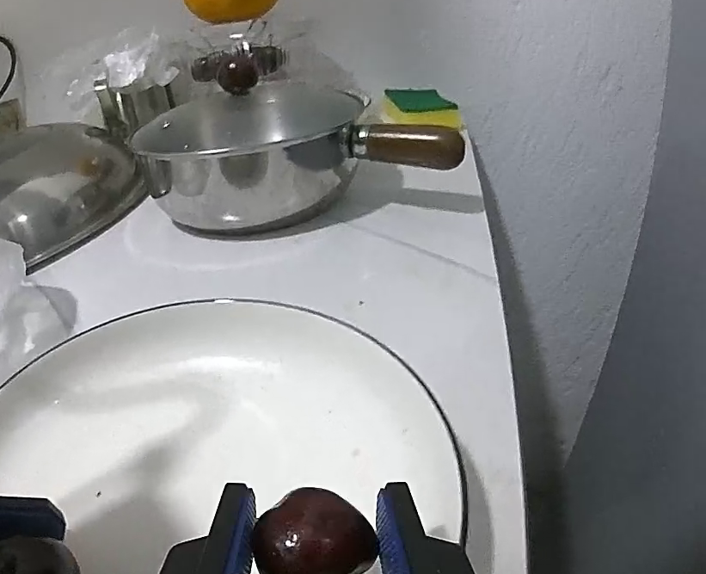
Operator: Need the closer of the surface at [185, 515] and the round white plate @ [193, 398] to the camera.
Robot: Pretty sure it's the surface at [185, 515].
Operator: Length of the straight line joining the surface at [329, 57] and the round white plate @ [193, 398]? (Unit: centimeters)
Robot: About 48.9cm, straight-line.
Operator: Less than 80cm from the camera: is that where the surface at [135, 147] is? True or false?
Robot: true
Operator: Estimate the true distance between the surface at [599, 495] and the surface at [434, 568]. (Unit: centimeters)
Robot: Roughly 48.2cm in a straight line.
